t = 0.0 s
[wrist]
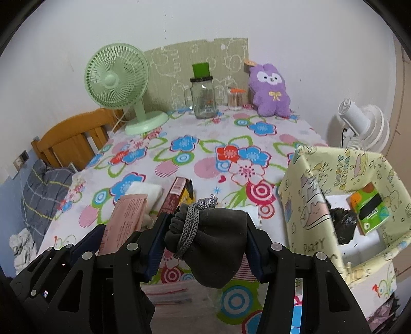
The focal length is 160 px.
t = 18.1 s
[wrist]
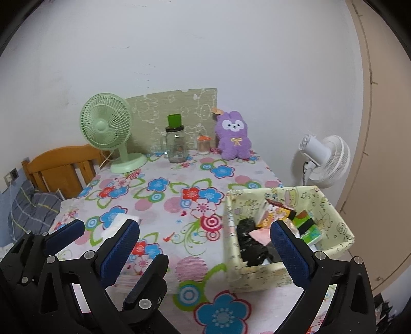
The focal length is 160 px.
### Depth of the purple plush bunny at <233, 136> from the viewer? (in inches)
23.8

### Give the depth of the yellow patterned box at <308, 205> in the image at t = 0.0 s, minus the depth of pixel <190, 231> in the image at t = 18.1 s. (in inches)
-8.0

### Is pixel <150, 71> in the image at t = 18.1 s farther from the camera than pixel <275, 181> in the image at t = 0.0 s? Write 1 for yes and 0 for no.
1

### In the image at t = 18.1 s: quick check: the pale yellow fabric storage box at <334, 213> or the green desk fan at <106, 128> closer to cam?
pale yellow fabric storage box

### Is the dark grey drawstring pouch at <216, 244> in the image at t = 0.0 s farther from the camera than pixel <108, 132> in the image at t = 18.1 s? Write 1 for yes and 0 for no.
0

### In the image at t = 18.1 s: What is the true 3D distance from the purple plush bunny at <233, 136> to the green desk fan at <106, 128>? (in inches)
18.6

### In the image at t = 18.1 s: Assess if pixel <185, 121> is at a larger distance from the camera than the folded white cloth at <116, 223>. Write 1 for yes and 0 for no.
1

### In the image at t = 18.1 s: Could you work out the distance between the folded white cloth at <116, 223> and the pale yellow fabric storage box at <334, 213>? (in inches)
17.5

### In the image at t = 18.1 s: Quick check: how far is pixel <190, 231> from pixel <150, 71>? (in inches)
25.8

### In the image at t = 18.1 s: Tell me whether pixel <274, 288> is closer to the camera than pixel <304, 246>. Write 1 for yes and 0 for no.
0

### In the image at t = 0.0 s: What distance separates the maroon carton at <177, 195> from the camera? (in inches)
7.9

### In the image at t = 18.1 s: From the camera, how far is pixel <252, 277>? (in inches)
5.9

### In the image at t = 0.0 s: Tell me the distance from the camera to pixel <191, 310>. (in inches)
5.2

